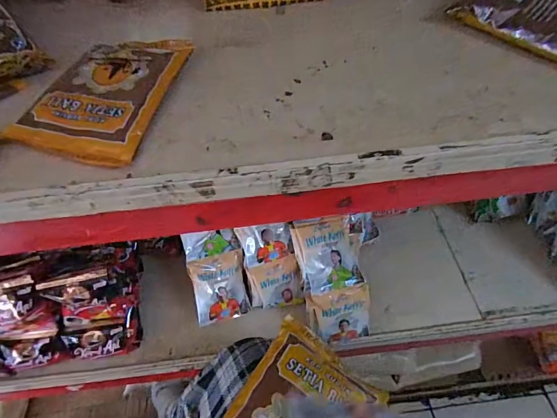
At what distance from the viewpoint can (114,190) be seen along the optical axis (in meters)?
0.264

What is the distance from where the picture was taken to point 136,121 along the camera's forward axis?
0.979ft

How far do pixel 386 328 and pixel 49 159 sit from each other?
0.515m

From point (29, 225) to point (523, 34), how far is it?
438mm

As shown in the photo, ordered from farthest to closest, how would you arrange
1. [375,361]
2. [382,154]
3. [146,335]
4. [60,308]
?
[375,361] → [146,335] → [60,308] → [382,154]

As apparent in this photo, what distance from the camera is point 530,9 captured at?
13.57 inches

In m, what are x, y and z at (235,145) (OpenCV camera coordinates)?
(-0.034, -0.050, 0.297)

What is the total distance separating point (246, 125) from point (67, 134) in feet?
0.453

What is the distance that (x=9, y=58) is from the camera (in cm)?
33.7

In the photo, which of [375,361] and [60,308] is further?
[375,361]

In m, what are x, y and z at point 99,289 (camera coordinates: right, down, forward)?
(-0.238, 0.106, 0.509)

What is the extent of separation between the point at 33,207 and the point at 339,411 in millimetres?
318

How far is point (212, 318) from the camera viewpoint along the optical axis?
58.2 cm

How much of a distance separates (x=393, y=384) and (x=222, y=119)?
2.696 ft

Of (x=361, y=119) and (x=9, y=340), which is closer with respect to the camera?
(x=361, y=119)

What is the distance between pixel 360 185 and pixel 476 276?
469 millimetres

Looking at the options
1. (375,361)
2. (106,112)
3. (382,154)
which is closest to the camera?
(382,154)

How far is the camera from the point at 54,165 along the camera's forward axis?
0.283m

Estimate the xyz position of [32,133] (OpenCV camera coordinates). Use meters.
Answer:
(-0.192, -0.059, 0.298)

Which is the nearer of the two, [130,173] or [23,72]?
[130,173]

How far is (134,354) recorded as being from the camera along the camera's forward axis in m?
0.592

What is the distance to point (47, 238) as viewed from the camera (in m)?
0.282

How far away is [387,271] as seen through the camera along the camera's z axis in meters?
0.673
